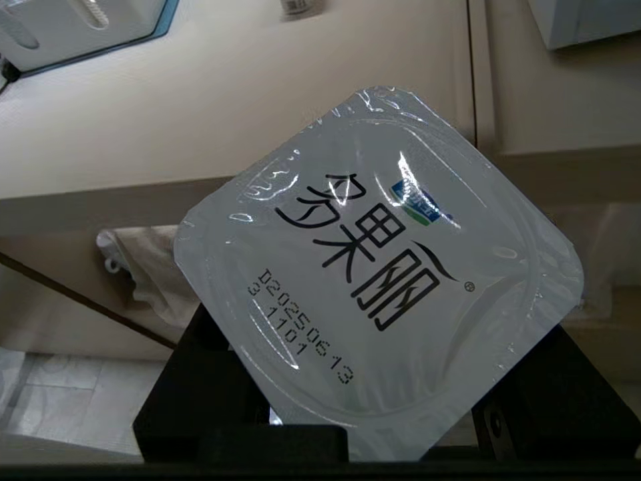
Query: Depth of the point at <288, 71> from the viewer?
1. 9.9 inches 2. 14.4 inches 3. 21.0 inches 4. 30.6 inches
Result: 3. 21.0 inches
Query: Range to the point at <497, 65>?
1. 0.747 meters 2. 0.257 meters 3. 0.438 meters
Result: 3. 0.438 meters
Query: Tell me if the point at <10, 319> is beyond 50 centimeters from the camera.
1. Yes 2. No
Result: 1. Yes
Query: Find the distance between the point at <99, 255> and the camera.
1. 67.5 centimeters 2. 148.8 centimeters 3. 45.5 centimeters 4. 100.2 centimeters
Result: 4. 100.2 centimeters
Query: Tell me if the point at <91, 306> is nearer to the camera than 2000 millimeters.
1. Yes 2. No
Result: 1. Yes
